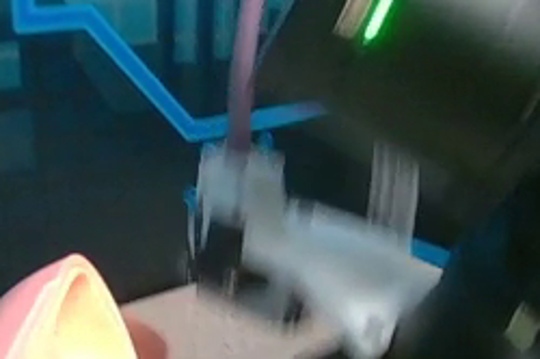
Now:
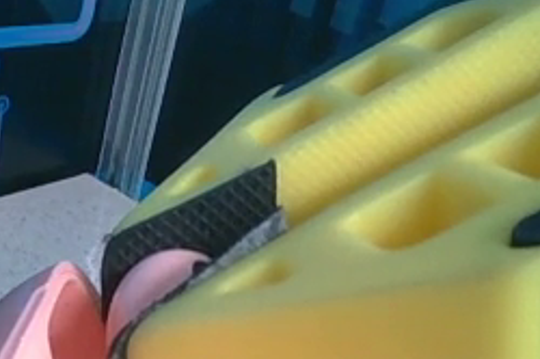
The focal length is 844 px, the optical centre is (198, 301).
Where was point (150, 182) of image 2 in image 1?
[415, 238]
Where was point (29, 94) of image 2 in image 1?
[300, 165]
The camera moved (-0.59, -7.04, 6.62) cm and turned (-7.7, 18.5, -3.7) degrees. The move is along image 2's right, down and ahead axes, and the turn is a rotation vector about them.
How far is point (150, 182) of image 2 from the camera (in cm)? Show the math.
Match in image 1: (415, 238)
Lens distortion: small
Corrected for the turn = (415, 238) rotated by (7.7, -18.5, 3.7) degrees = (146, 130)
Shift in y = 130 - 182 = -52 px
Pixels from centre = 130 - 301 = -171 px
Depth = (focal length · move down - pixels from centre · move ahead) / shift = (844 · (-7.04) - (-171) · 6.62) / (-52) = (-5941.76 - (-1132.02)) / (-52) = -4809.74 / (-52) = 92.5 cm
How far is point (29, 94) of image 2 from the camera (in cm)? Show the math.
Match in image 1: (300, 165)
Lens distortion: small
Corrected for the turn = (300, 165) rotated by (7.7, -18.5, 3.7) degrees = (36, 40)
Shift in y = 40 - 94 = -54 px
Pixels from centre = 40 - 301 = -261 px
Depth = (focal length · move down - pixels from centre · move ahead) / shift = (844 · (-7.04) - (-261) · 6.62) / (-54) = (-5941.76 - (-1727.82)) / (-54) = -4213.94 / (-54) = 78.0 cm
